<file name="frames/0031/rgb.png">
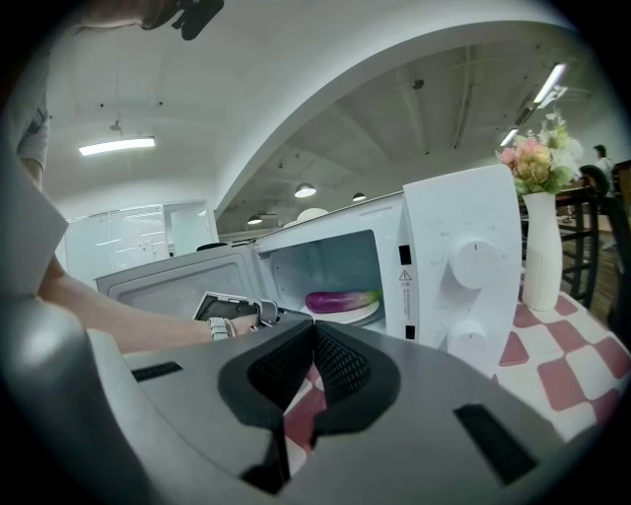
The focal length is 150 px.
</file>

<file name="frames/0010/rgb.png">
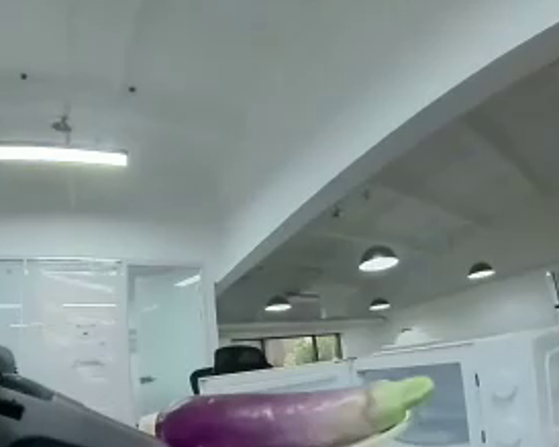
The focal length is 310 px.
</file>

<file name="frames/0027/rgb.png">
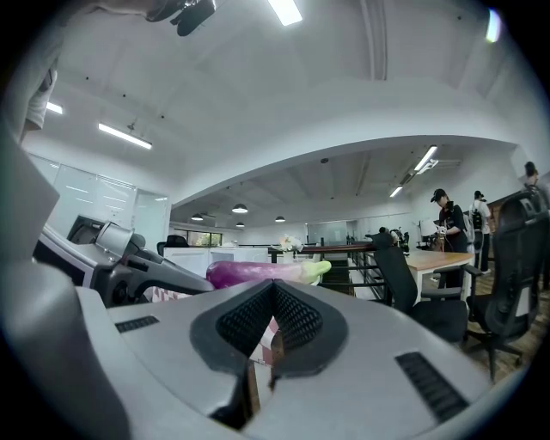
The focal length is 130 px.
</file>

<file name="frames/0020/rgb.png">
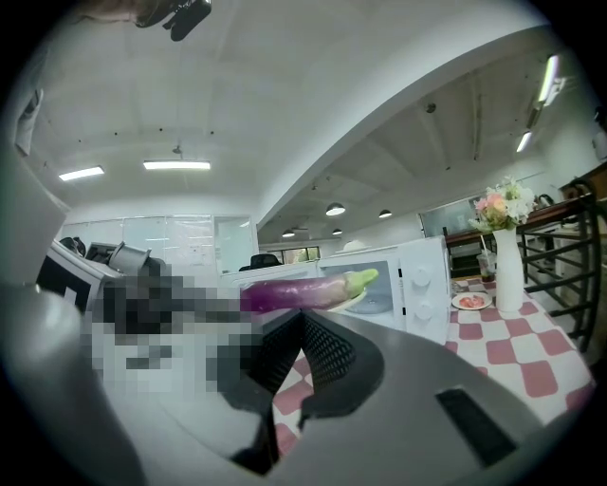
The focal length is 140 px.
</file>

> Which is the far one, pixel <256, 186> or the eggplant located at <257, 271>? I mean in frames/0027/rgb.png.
My answer is pixel <256, 186>.
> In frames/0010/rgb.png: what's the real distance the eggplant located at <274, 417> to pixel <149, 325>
I'd say 3.84 m.
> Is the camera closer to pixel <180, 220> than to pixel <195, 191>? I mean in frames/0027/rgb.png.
no
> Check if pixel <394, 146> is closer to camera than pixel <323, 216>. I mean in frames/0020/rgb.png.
yes
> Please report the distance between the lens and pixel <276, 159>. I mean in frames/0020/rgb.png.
It's 2.48 m away.
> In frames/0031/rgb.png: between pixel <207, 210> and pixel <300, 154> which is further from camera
That's pixel <300, 154>.
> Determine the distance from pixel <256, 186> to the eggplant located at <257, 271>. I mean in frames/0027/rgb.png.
I'd say 4.56 m.
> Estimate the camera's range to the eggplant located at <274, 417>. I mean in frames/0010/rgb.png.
Its depth is about 0.15 m.
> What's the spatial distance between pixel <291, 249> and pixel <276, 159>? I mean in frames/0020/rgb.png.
Around 3.64 m, point to point.
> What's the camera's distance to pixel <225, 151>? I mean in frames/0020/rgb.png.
The camera is 2.57 m from pixel <225, 151>.
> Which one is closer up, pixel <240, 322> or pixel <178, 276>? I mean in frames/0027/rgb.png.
It's pixel <240, 322>.
